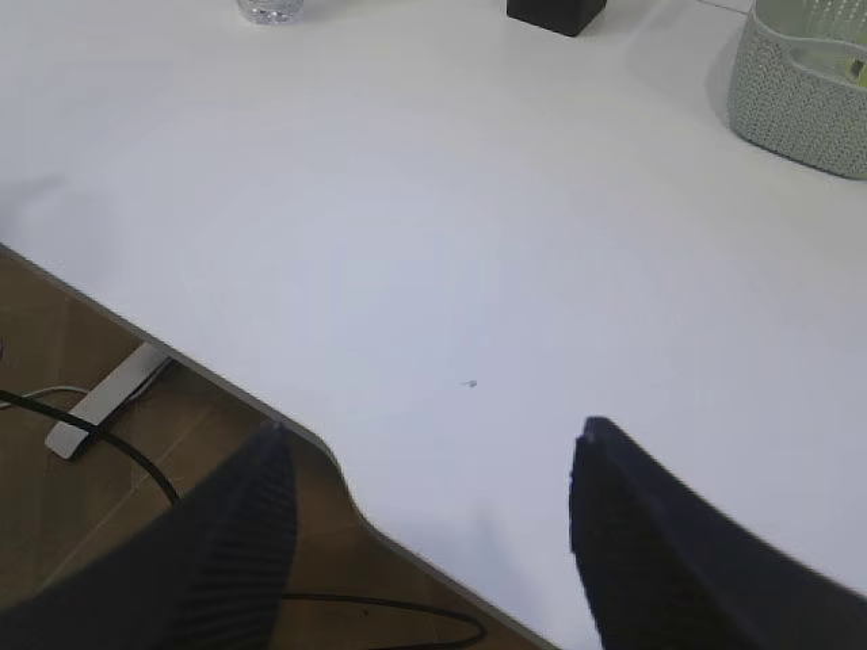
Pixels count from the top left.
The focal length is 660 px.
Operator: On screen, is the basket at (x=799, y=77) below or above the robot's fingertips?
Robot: above
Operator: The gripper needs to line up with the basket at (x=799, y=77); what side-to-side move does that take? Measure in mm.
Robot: 258 mm to the right
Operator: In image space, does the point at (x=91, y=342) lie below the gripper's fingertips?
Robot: no
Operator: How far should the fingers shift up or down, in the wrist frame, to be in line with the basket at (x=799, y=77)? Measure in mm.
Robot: 22 mm up
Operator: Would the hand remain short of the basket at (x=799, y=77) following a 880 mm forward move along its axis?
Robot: no
